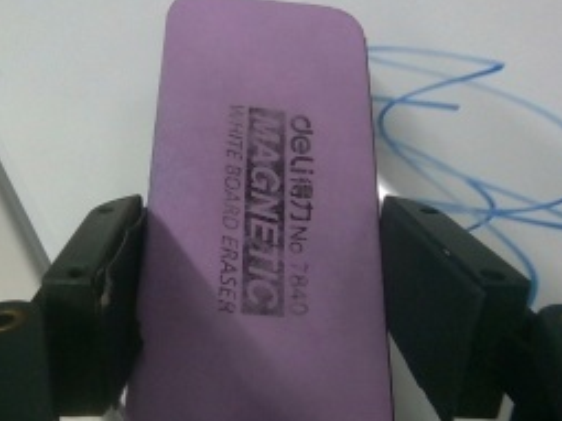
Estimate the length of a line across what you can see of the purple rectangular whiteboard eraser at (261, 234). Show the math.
Actual size ~ 4.5 cm
Edge pixels: (146, 234), (377, 234)
Size in the image = 377 - 146 = 231 px
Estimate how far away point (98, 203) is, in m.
0.16
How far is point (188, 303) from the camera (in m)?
0.09
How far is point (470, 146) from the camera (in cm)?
14.3
